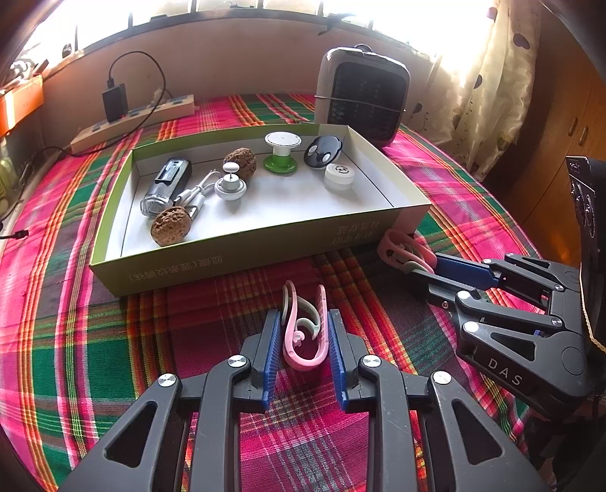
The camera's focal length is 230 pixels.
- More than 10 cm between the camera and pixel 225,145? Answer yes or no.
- yes
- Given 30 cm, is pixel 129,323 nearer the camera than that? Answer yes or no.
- yes
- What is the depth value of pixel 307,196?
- 20 cm
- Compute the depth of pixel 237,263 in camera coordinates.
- 13 cm
